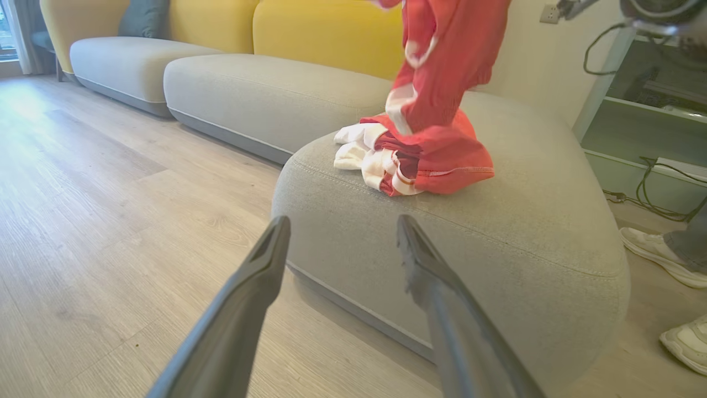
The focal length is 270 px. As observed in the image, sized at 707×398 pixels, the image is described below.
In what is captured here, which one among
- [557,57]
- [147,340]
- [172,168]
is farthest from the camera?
[557,57]

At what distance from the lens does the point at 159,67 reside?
1388 millimetres

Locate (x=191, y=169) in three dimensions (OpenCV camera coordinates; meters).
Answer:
(-0.646, -0.087, 1.092)

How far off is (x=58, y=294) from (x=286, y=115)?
2.556ft

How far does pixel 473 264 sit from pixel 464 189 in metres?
0.11

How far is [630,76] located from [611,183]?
0.53 metres

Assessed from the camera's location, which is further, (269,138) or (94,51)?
(94,51)

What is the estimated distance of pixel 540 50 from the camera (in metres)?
1.50

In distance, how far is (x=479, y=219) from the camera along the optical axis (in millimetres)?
360

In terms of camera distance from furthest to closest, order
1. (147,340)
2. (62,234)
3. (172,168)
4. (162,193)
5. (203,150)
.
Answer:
(203,150), (172,168), (162,193), (62,234), (147,340)

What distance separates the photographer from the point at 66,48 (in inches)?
74.20

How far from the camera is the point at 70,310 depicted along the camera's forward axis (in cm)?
54.3

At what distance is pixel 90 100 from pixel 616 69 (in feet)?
10.03

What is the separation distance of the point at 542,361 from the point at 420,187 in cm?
28.4

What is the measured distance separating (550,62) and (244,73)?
1651mm

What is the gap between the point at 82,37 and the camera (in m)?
1.91

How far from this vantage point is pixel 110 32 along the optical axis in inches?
79.00

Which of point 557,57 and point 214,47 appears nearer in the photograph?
point 557,57

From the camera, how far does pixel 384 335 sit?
575 millimetres

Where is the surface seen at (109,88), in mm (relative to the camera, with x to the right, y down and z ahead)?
(-1529, -651, 1653)

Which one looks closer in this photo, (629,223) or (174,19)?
(629,223)

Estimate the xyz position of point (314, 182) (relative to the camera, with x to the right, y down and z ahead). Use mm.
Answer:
(-62, -15, 462)

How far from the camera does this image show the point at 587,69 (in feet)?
4.61
